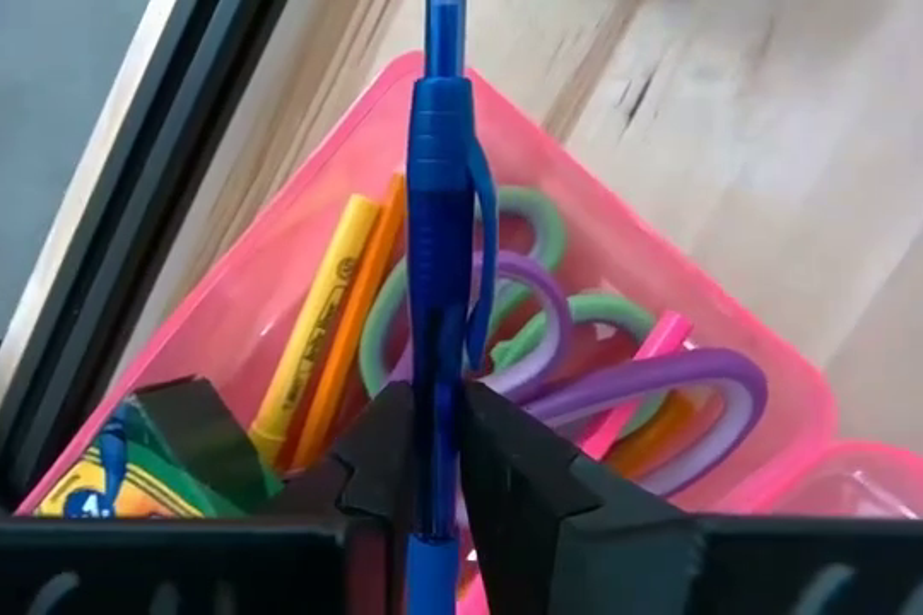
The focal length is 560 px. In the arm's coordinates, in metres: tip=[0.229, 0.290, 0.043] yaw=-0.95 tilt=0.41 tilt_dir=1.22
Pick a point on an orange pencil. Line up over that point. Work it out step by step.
Orange pencil: at (352, 325)
Going straight down, the gripper lands at: (444, 408)
Error right in the picture ≈ -0.029 m
Error up in the picture ≈ 0.015 m
Picture right, in the arm's axes = (cos(yaw), sin(yaw)) = (cos(-0.95), sin(-0.95)) = (0.582, -0.813)
Picture up, in the arm's axes = (-sin(yaw), cos(yaw)) = (0.813, 0.582)
Move = error right × picture right + error up × picture up = -0.029 × (0.582, -0.813) + 0.015 × (0.813, 0.582) = (-0.005, 0.032) m
Target = tip + move = (0.229, 0.290) + (-0.005, 0.032) = (0.224, 0.322) m
Length of the move = √((-0.005)² + 0.032²) = 0.032 m
Lined up before the move (within 0.02 m)? 0.032 ≥ 0.02, so no
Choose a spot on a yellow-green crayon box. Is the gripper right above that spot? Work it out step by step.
Yellow-green crayon box: at (125, 470)
Going straight down, the gripper lands at: (444, 408)
Error right in the picture ≈ -0.073 m
Error up in the picture ≈ -0.018 m
Picture right, in the arm's axes = (cos(yaw), sin(yaw)) = (cos(-0.95), sin(-0.95)) = (0.582, -0.813)
Picture up, in the arm's axes = (-sin(yaw), cos(yaw)) = (0.813, 0.582)
Move = error right × picture right + error up × picture up = -0.073 × (0.582, -0.813) + (-0.018) × (0.813, 0.582) = (-0.057, 0.049) m
Target = tip + move = (0.229, 0.290) + (-0.057, 0.049) = (0.172, 0.339) m
Length of the move = √((-0.057)² + 0.049²) = 0.075 m
Lined up (within 0.02 m)? 0.075 ≥ 0.02, so no
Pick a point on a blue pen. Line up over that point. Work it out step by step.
Blue pen: at (441, 205)
Going straight down, the gripper lands at: (444, 408)
Error right in the picture ≈ 0.003 m
Error up in the picture ≈ 0.036 m
Picture right, in the arm's axes = (cos(yaw), sin(yaw)) = (cos(-0.95), sin(-0.95)) = (0.582, -0.813)
Picture up, in the arm's axes = (-sin(yaw), cos(yaw)) = (0.813, 0.582)
Move = error right × picture right + error up × picture up = 0.003 × (0.582, -0.813) + 0.036 × (0.813, 0.582) = (0.031, 0.019) m
Target = tip + move = (0.229, 0.290) + (0.031, 0.019) = (0.260, 0.309) m
Length of the move = √(0.031² + 0.019²) = 0.036 m
Lined up before the move (within 0.02 m)? 0.036 ≥ 0.02, so no
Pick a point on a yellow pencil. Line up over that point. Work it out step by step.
Yellow pencil: at (318, 316)
Going straight down, the gripper lands at: (444, 408)
Error right in the picture ≈ -0.038 m
Error up in the picture ≈ 0.017 m
Picture right, in the arm's axes = (cos(yaw), sin(yaw)) = (cos(-0.95), sin(-0.95)) = (0.582, -0.813)
Picture up, in the arm's axes = (-sin(yaw), cos(yaw)) = (0.813, 0.582)
Move = error right × picture right + error up × picture up = -0.038 × (0.582, -0.813) + 0.017 × (0.813, 0.582) = (-0.008, 0.041) m
Target = tip + move = (0.229, 0.290) + (-0.008, 0.041) = (0.221, 0.331) m
Length of the move = √((-0.008)² + 0.041²) = 0.042 m
Lined up before the move (within 0.02 m)? 0.042 ≥ 0.02, so no
